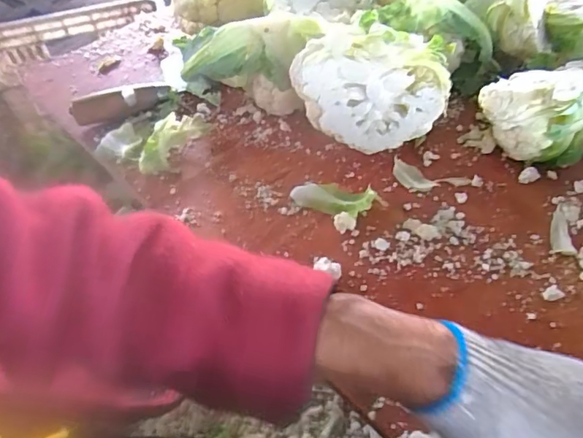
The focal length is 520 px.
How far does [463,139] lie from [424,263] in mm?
142

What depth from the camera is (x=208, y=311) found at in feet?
0.891

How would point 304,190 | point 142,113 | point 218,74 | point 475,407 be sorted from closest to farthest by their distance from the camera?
point 475,407 → point 304,190 → point 218,74 → point 142,113

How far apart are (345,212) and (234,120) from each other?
0.571 ft

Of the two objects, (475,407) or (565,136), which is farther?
(565,136)

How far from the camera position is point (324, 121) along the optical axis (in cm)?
44.6

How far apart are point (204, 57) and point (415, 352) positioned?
0.340 m

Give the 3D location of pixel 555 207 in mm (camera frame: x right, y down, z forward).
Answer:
(210, -9, 408)

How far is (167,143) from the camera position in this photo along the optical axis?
0.498 m

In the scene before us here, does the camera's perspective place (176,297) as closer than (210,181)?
Yes

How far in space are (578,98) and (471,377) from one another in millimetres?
239

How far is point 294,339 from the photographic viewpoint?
26.5 cm

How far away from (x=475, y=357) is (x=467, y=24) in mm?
348

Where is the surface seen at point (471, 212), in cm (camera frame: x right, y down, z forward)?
(14.5, -0.5, 41.4)

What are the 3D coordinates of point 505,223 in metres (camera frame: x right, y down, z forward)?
(0.168, 0.004, 0.404)

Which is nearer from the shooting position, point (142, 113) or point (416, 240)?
point (416, 240)

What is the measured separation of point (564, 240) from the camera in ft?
1.272

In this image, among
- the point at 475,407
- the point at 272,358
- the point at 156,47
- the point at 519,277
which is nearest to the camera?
the point at 475,407

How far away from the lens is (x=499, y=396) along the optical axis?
0.234 metres

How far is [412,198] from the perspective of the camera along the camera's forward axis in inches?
17.00

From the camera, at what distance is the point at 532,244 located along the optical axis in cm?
39.0

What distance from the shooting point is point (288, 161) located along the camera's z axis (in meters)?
0.475

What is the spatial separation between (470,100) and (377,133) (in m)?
0.129
